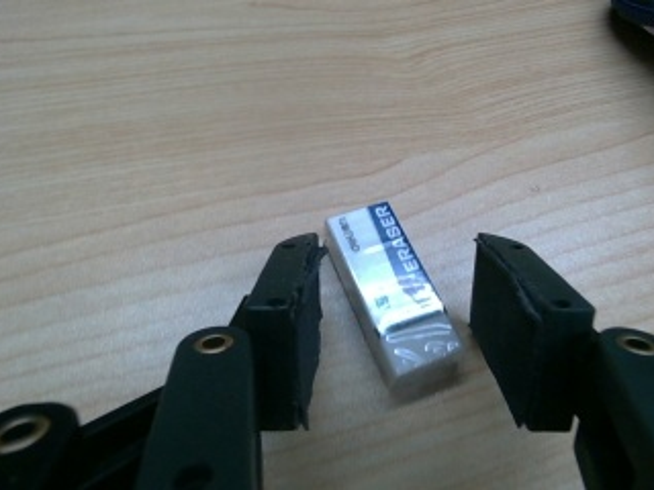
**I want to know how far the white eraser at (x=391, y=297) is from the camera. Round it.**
10 centimetres

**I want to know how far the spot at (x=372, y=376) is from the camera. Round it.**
10 centimetres

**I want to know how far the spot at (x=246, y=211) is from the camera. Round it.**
13 centimetres

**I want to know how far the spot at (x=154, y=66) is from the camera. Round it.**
16 centimetres

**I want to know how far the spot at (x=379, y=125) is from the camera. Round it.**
15 centimetres

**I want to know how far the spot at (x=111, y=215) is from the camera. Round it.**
13 centimetres

